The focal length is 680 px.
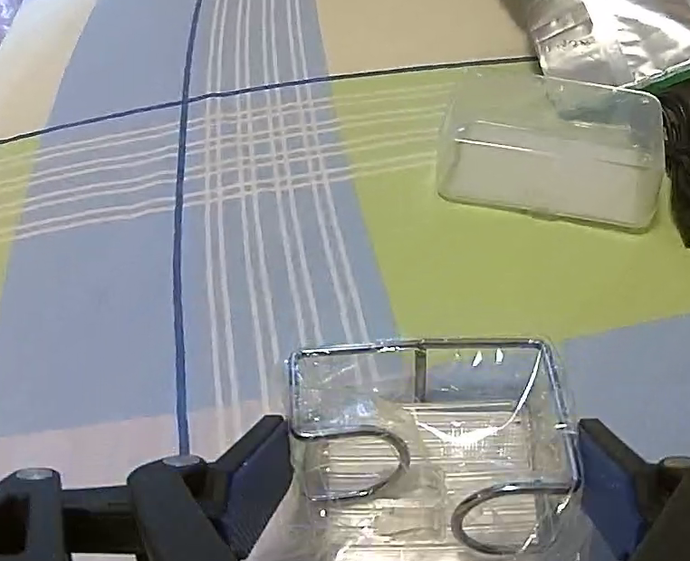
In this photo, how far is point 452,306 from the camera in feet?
0.73

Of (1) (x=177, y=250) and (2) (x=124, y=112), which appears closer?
(1) (x=177, y=250)

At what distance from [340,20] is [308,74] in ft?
0.19

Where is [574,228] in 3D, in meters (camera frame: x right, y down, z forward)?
(0.086, -0.019, 0.243)

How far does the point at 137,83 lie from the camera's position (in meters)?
0.33

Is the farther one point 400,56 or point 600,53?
point 400,56

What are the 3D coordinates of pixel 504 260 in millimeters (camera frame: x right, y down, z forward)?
(56, -7, 235)

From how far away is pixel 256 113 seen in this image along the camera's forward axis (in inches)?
12.04

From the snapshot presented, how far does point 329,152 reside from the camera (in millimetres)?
282

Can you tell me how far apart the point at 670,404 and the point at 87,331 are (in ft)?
0.65

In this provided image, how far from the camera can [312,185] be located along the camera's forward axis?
0.885 feet

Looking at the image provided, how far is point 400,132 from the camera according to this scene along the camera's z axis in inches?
11.33

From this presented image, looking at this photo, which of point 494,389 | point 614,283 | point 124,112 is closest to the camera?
point 494,389

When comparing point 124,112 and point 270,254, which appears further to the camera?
point 124,112

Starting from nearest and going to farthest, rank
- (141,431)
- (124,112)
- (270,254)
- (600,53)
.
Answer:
(141,431) < (270,254) < (600,53) < (124,112)

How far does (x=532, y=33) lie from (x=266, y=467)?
0.25m

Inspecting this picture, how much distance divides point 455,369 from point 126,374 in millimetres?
116

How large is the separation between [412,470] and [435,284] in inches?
3.84

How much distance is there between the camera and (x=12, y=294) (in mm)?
243

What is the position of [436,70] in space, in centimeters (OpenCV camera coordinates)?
(4.3, -10.3, 31.9)

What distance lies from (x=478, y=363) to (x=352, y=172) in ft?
0.45

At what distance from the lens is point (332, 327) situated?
22.2cm

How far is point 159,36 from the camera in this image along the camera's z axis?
1.189ft
